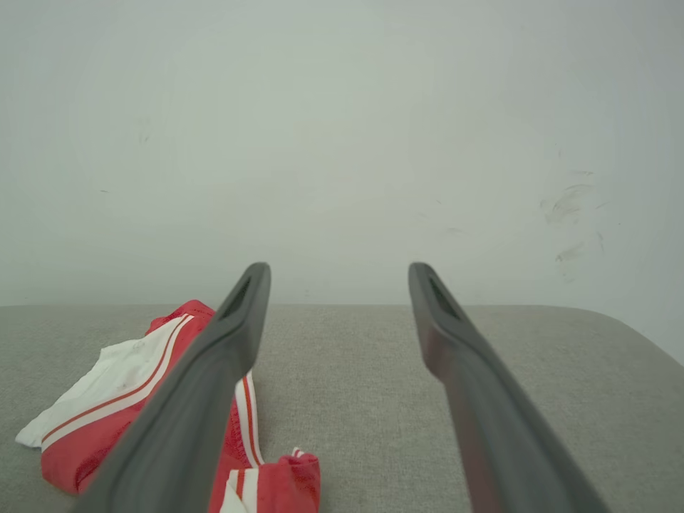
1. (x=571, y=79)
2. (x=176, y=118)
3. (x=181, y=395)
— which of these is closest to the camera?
(x=181, y=395)

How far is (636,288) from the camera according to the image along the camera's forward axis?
621 mm

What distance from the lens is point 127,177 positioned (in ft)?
2.070

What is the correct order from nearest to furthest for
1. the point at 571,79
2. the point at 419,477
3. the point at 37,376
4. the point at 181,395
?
the point at 181,395, the point at 419,477, the point at 37,376, the point at 571,79

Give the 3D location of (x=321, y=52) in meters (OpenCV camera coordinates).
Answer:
(-0.032, -0.325, 0.544)

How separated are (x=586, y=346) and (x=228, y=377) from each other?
1.466 ft

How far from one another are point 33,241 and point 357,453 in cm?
80.4

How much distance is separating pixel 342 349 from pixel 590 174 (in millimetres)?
507

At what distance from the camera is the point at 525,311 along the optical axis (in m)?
0.483

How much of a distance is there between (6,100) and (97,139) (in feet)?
0.641

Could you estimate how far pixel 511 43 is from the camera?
20.45 inches

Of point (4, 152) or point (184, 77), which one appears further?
point (4, 152)

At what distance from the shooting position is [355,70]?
1.796 ft

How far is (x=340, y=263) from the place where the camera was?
653 mm

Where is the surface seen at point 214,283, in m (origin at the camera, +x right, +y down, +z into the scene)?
(-0.254, 0.054, 0.686)

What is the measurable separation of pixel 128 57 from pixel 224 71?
0.562 ft

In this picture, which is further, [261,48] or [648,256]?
[648,256]

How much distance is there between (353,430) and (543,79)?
0.573 meters

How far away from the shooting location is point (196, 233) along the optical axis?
654 millimetres

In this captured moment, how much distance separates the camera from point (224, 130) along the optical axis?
1.938 ft

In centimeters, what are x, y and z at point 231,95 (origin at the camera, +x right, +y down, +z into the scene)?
(-18.6, -27.0, 57.3)

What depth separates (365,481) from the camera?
245 millimetres

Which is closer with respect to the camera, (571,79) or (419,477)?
(419,477)
